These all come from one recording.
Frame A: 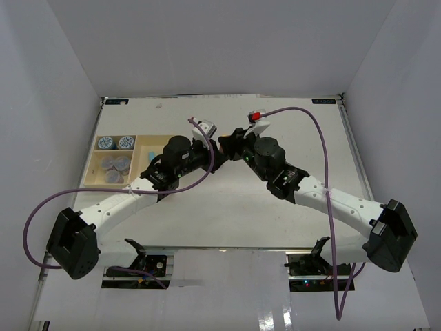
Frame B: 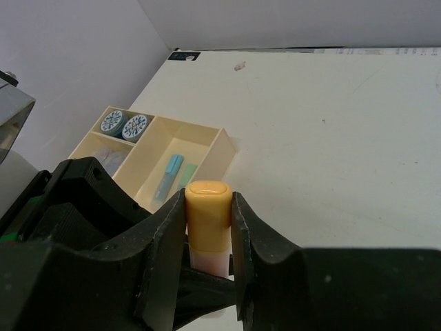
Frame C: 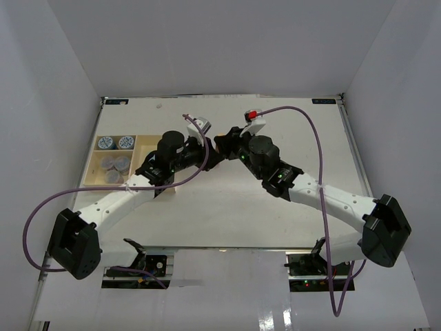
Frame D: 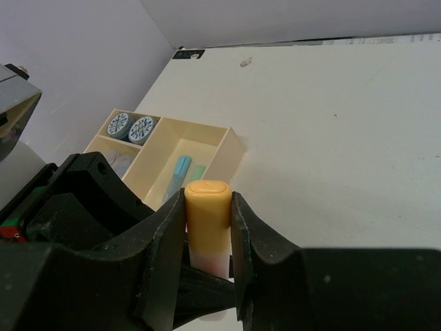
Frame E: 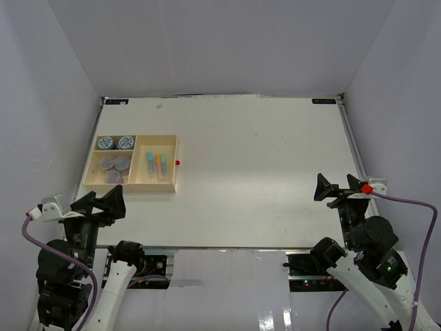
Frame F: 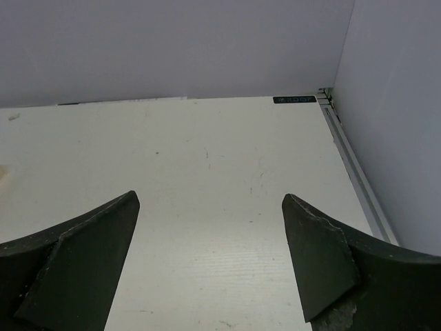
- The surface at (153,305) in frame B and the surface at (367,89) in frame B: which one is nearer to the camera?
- the surface at (153,305) in frame B
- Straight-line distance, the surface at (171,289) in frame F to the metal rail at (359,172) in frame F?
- ~40.8 cm
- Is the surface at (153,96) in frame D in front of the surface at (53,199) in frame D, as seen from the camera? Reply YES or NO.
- NO
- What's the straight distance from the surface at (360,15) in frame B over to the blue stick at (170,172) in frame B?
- ~45.9 cm
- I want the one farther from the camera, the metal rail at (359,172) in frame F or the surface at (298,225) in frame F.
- the metal rail at (359,172) in frame F
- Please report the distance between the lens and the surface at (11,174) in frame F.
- ~57.9 cm
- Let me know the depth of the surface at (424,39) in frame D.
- ~45.0 cm
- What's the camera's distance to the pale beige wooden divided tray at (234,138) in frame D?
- ~44.6 cm
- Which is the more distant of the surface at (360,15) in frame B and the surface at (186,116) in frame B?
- the surface at (186,116) in frame B
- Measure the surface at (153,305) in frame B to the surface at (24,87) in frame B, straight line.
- ~66.9 cm
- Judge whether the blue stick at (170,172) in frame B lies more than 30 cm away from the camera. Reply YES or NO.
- YES
